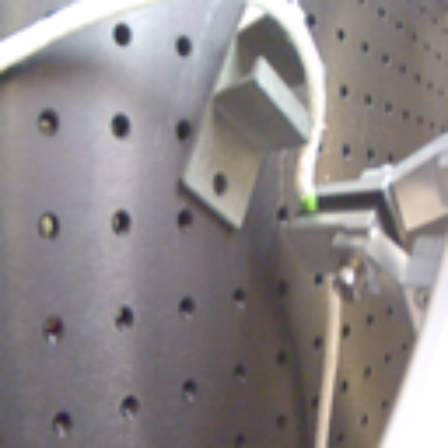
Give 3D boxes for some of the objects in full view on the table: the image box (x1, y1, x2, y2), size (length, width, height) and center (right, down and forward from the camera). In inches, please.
1. gray metal bracket: [182, 18, 312, 228], [2.1, 1.2, 1.1], [0.4, -1.1, 5.3] in

